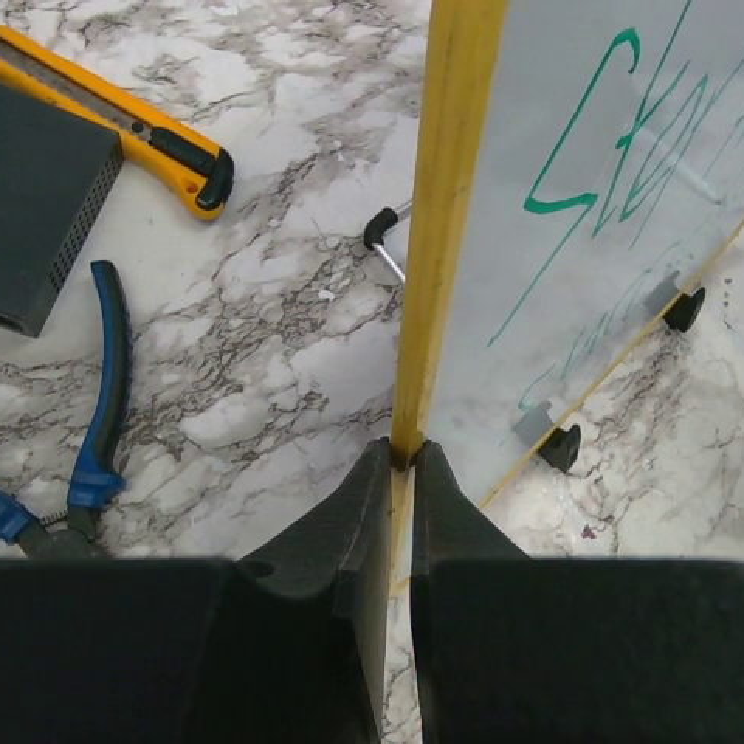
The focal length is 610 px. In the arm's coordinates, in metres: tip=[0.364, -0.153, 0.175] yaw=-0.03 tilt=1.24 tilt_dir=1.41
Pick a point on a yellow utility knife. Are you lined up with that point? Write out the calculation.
Yellow utility knife: pixel (106, 109)
Going straight down, the gripper lands at: (407, 456)
Gap right in the picture ≈ -0.112 m
Gap up in the picture ≈ 0.189 m
Picture right, in the arm's axes = (cos(yaw), sin(yaw)) = (cos(-0.03), sin(-0.03)) = (1.000, -0.030)
Picture up, in the arm's axes = (-sin(yaw), cos(yaw)) = (0.030, 1.000)
Move = gap right × picture right + gap up × picture up = -0.112 × (1.000, -0.030) + 0.189 × (0.030, 1.000) = (-0.106, 0.192) m
Target = tip + move = (0.364, -0.153) + (-0.106, 0.192) = (0.258, 0.039) m
Length of the move = √((-0.106)² + 0.192²) = 0.219 m
Lined up (within 0.02 m)? 0.219 ≥ 0.02, so no
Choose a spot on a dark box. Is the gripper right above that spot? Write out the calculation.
Dark box: pixel (3, 192)
Going straight down, the gripper lands at: (407, 456)
Gap right in the picture ≈ -0.140 m
Gap up in the picture ≈ 0.128 m
Picture right, in the arm's axes = (cos(yaw), sin(yaw)) = (cos(-0.03), sin(-0.03)) = (1.000, -0.030)
Picture up, in the arm's axes = (-sin(yaw), cos(yaw)) = (0.030, 1.000)
Move = gap right × picture right + gap up × picture up = -0.140 × (1.000, -0.030) + 0.128 × (0.030, 1.000) = (-0.136, 0.132) m
Target = tip + move = (0.364, -0.153) + (-0.136, 0.132) = (0.228, -0.021) m
Length of the move = √((-0.136)² + 0.132²) = 0.190 m
Lined up (within 0.02 m)? 0.190 ≥ 0.02, so no
